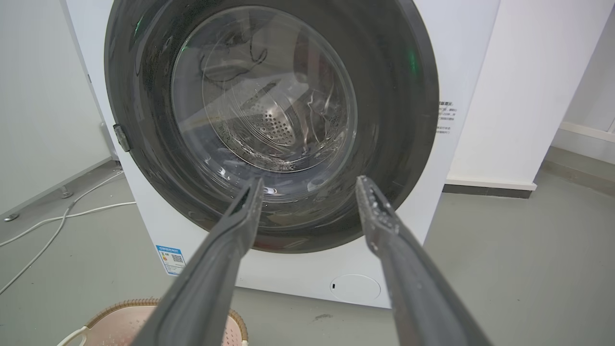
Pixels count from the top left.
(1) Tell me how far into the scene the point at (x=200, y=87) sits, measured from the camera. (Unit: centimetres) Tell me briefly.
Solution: The camera is separated from the point at (x=200, y=87) by 39 centimetres.
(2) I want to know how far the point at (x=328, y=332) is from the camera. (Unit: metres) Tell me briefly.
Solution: Measured from the camera, the point at (x=328, y=332) is 0.55 metres away.
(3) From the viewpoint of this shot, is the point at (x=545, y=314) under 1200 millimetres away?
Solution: Yes.
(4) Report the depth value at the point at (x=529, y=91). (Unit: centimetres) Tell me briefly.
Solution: In this image, the depth of the point at (x=529, y=91) is roughly 75 centimetres.
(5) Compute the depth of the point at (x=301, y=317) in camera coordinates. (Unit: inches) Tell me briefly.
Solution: The camera is separated from the point at (x=301, y=317) by 23 inches.
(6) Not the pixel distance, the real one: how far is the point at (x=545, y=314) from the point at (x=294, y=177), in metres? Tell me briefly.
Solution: The distance from the point at (x=545, y=314) to the point at (x=294, y=177) is 0.72 metres.
